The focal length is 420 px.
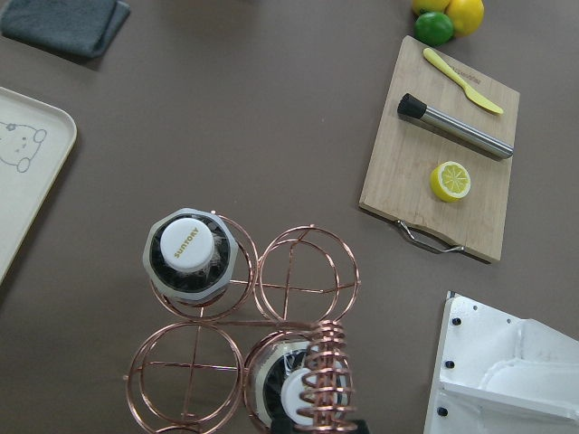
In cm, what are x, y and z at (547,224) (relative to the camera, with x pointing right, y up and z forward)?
(43.8, -0.9, 71.3)

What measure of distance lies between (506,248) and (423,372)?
0.25 meters

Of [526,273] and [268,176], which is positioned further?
[526,273]

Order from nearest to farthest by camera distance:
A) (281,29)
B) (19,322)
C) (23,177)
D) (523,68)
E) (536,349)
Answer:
(19,322) → (23,177) → (536,349) → (281,29) → (523,68)

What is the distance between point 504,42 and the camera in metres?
0.81

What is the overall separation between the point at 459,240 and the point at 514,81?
36.8cm

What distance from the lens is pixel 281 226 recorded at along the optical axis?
574mm

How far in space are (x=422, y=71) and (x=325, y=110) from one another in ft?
0.66

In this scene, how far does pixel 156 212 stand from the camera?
531mm

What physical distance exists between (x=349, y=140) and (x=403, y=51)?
203mm

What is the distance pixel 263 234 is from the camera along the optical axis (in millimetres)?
563

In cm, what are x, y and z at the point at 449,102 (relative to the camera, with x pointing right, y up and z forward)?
(26.7, 19.7, 70.7)

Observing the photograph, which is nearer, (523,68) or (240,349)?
(240,349)

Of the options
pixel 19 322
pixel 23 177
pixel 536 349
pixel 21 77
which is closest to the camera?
pixel 19 322

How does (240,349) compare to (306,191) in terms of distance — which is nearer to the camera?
(240,349)

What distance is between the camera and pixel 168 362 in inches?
19.18

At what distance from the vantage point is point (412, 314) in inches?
23.39

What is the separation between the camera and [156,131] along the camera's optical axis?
55.9cm

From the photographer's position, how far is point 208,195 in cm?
55.6

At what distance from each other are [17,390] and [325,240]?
0.40 metres

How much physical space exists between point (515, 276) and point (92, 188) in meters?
0.63

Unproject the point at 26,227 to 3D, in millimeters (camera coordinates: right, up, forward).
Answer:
(-300, -9, 479)

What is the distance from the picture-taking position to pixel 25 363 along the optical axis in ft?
1.47
